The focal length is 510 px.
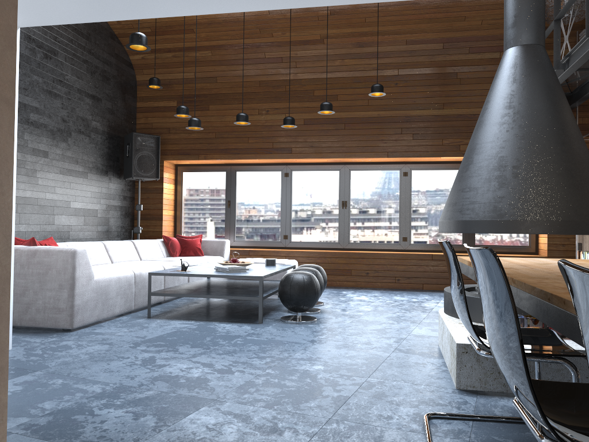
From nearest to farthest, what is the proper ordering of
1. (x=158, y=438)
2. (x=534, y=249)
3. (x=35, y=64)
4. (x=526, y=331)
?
(x=158, y=438), (x=526, y=331), (x=35, y=64), (x=534, y=249)

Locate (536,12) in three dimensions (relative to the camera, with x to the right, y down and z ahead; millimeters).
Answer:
(1736, -1486, 3653)

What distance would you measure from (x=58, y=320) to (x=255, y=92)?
5024mm

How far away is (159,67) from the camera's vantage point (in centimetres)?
827

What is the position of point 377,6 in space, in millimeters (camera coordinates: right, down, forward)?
(1117, -2873, 6855)

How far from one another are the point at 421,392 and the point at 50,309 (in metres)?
3.04

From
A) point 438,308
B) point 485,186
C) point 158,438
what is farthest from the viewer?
point 438,308

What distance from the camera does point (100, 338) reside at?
12.9 ft

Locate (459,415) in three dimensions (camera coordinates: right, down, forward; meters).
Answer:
(0.75, 0.89, 2.33)

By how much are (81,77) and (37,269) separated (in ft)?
12.2

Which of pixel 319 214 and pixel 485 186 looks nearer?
pixel 485 186

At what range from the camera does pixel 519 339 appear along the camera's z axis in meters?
1.06

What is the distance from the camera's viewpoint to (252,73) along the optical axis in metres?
8.06

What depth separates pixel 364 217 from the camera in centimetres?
817

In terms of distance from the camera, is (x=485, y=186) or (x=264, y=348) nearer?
(x=485, y=186)

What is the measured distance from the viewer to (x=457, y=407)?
8.18 feet

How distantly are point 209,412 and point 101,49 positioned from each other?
654 centimetres

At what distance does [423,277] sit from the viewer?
7520 mm

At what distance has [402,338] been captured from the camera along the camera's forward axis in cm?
407

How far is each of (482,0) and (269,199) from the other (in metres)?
4.24

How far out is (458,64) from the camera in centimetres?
746

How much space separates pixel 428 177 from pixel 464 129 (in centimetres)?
93

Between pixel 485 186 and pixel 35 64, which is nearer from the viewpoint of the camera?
pixel 485 186
